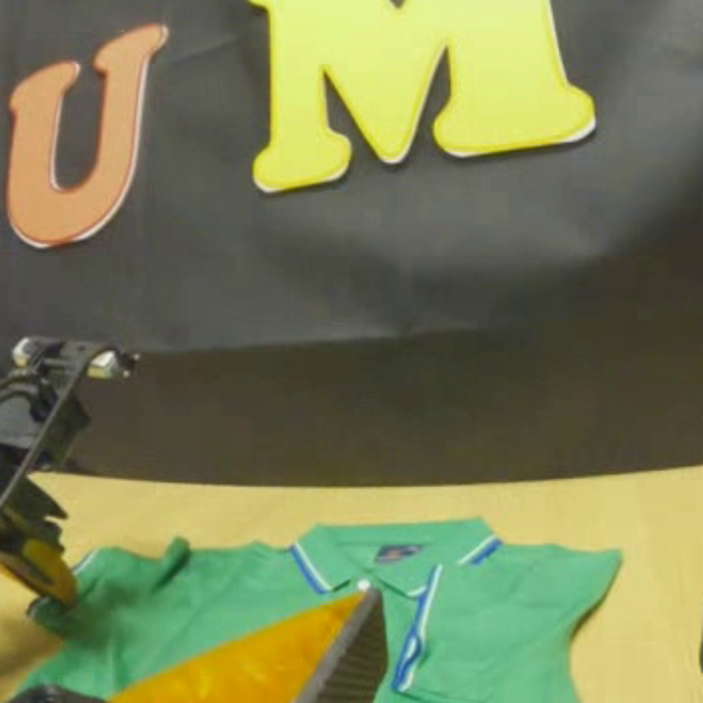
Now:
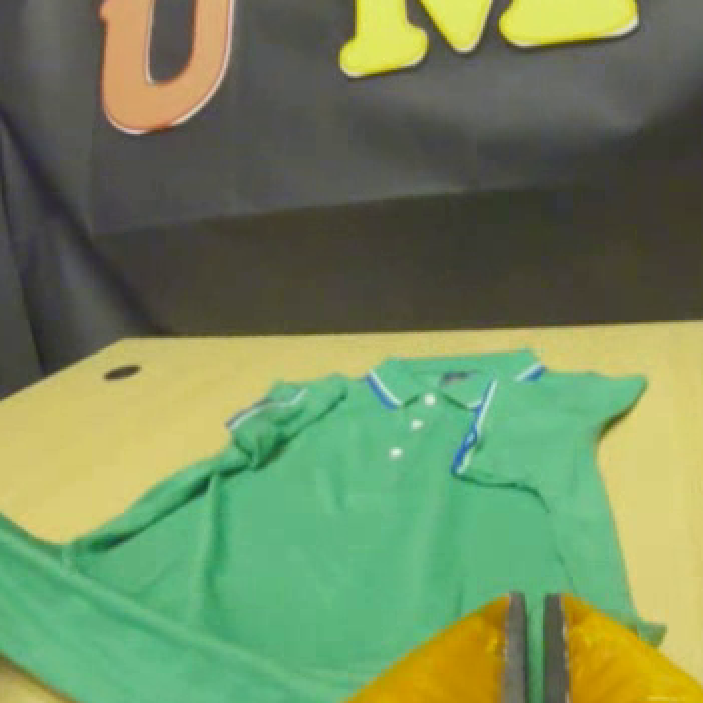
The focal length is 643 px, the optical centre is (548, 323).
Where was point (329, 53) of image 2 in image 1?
[243, 162]
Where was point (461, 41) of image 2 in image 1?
[390, 150]
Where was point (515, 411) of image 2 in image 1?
[467, 607]
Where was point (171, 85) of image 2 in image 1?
[75, 192]
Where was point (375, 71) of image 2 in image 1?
[292, 186]
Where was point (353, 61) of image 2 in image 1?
[268, 173]
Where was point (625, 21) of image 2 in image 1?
[580, 122]
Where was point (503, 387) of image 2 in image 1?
[451, 572]
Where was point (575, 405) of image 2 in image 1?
[539, 597]
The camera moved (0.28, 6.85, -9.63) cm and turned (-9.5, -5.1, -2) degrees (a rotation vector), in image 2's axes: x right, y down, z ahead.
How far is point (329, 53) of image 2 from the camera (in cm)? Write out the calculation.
Same point in image 1: (243, 162)
Lens distortion: too large to triangulate
Depth by eye ≈ 68.4 cm
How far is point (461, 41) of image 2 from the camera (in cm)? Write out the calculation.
Same point in image 1: (390, 150)
Lens distortion: too large to triangulate
Depth by eye ≈ 64.9 cm
